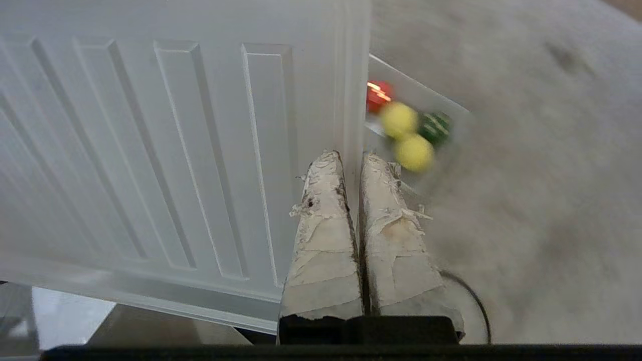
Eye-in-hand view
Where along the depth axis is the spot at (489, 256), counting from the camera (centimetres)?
Close to 58.1 centimetres.
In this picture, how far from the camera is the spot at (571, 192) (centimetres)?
Close to 58.8 centimetres.
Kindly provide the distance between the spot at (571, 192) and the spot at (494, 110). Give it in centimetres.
Best guess: 20.6 centimetres.
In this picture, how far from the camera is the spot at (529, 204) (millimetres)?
Maybe 591 millimetres.
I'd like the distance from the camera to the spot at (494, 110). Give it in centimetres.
63.1 centimetres.
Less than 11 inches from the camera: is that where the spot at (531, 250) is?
No
